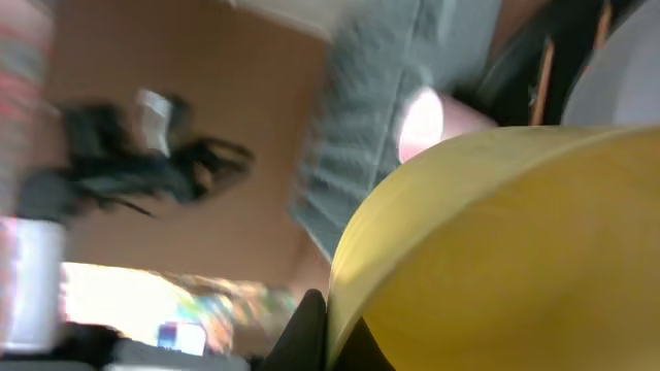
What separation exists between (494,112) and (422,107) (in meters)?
0.080

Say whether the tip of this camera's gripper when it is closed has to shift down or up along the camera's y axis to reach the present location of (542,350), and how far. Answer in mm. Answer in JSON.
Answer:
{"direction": "down", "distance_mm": 31}

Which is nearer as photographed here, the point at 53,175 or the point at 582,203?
the point at 582,203

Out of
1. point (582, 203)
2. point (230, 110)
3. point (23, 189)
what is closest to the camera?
point (582, 203)

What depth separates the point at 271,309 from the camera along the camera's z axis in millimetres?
2586

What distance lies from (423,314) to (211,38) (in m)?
1.011

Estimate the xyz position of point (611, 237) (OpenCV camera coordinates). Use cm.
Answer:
(10.2, 1.9, 11.9)

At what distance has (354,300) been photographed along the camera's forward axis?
0.228 ft

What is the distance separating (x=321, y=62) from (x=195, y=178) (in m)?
0.731

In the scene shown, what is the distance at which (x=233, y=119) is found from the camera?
0.995 metres

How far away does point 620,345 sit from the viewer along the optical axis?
0.123m

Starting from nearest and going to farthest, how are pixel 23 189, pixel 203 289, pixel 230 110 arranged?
pixel 23 189
pixel 230 110
pixel 203 289

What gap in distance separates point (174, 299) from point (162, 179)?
2231mm

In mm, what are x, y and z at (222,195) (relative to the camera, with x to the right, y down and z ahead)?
(-318, 32, 1017)

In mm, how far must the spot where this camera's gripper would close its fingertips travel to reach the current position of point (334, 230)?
597

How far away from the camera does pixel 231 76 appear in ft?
3.208

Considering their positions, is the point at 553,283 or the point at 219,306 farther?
the point at 219,306

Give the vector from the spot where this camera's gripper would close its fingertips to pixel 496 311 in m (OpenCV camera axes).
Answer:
(0.070, 0.017, 0.042)

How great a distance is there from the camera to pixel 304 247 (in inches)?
39.27

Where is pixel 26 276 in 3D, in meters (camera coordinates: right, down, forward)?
(-0.377, 0.115, 0.416)

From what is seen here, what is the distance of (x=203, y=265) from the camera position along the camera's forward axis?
3.376 ft

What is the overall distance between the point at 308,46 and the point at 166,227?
691mm

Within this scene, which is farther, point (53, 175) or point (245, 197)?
point (245, 197)

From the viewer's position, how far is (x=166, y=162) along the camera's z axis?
1.389 feet

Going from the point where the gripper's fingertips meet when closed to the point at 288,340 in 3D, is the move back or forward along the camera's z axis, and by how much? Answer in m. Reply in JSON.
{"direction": "back", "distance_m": 0.030}

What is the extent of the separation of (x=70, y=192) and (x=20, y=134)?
2.288 ft

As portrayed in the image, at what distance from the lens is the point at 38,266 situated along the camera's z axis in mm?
419
